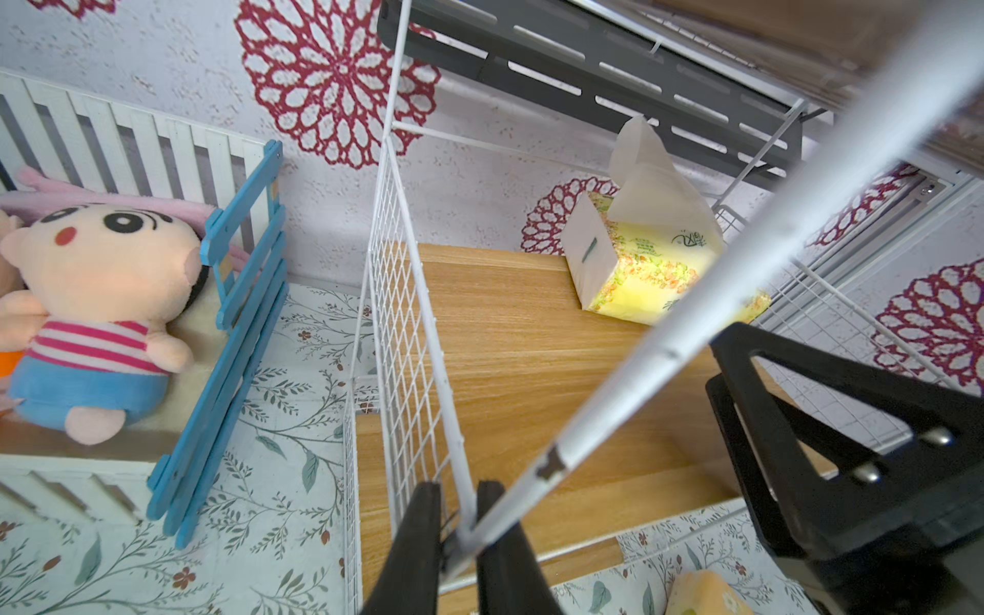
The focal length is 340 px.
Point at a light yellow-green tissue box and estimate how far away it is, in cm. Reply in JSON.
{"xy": [637, 265], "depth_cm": 22.0}
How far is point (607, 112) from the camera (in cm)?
32.0
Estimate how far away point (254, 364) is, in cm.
40.0
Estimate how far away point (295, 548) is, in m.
0.312
